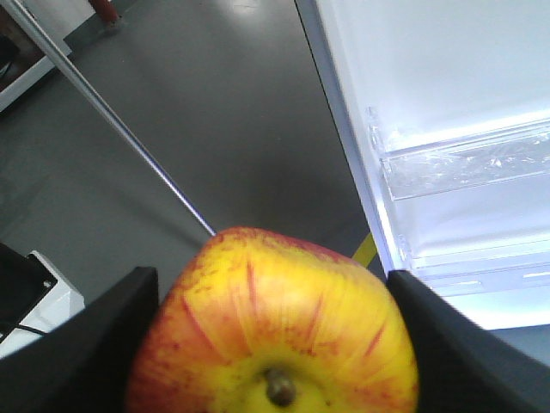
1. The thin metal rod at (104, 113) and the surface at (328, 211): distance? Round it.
about 80 centimetres
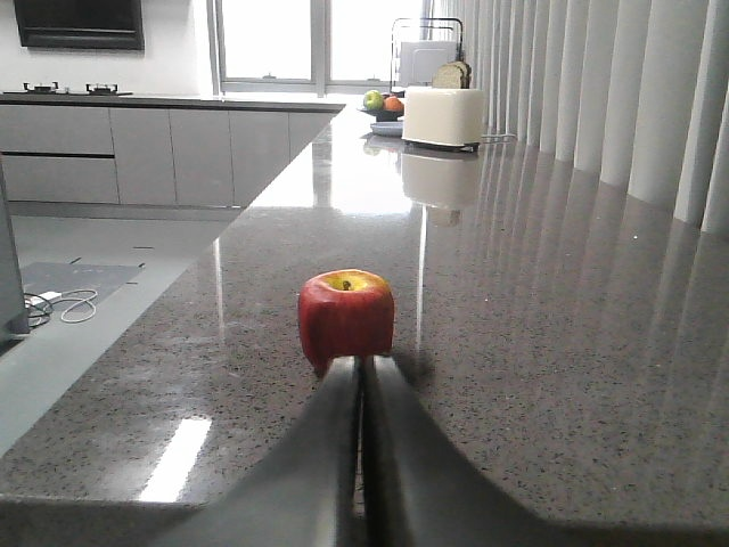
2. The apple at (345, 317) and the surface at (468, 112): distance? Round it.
about 123 centimetres
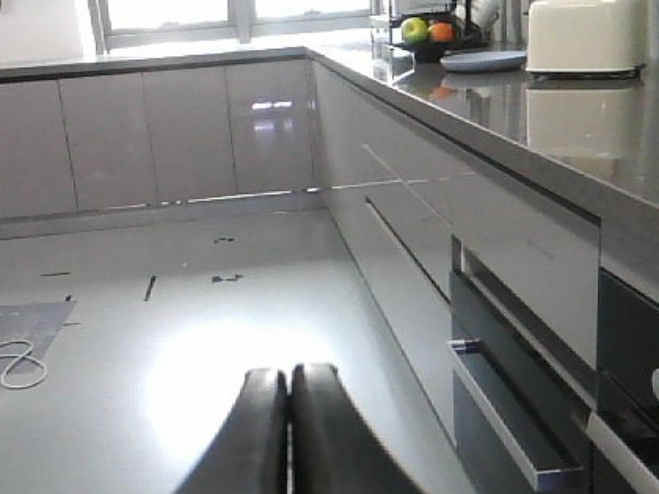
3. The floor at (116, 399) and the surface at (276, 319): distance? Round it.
about 51 centimetres
